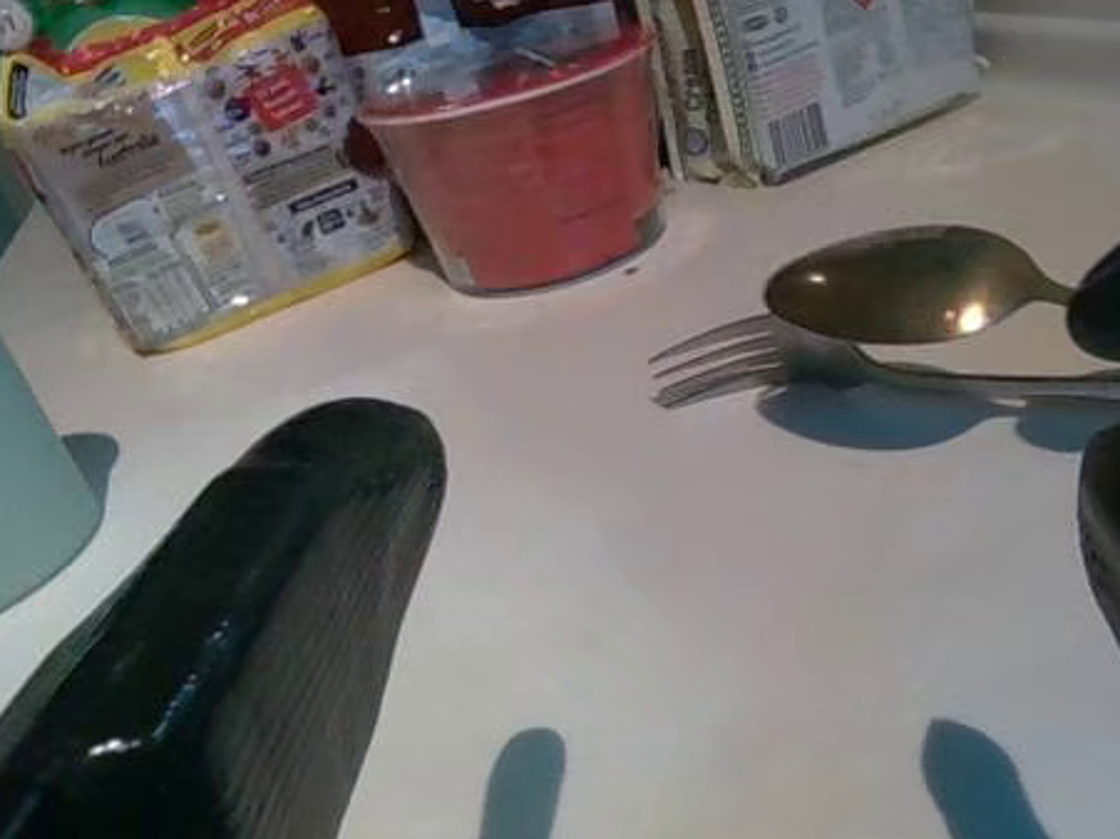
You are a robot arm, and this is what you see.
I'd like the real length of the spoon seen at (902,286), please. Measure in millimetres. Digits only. 68
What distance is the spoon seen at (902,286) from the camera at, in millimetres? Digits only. 234
